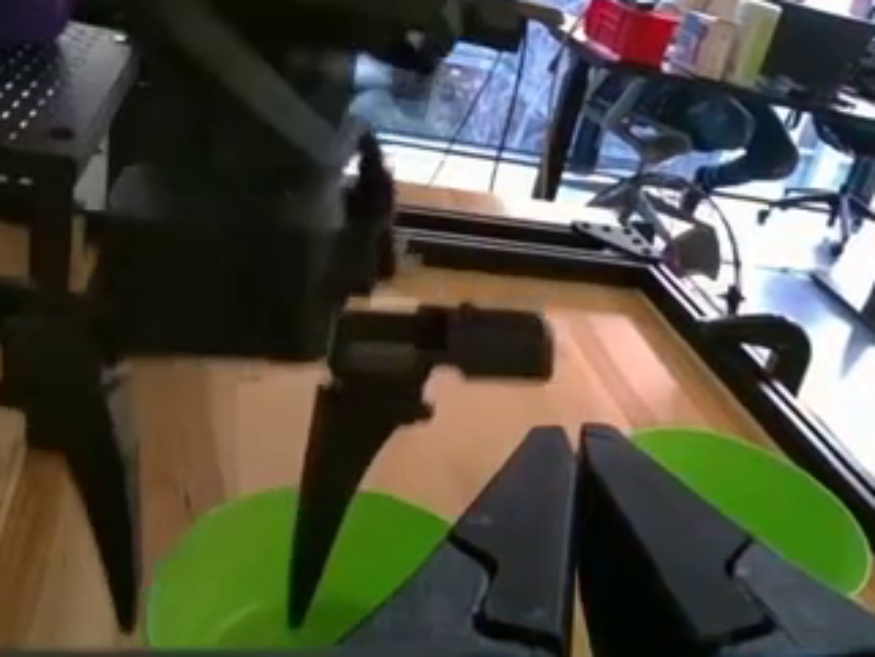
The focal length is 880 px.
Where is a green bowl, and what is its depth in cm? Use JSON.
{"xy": [748, 483], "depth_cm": 43.0}
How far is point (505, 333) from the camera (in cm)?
24.5
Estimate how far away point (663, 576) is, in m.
0.068
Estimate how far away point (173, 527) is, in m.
0.357
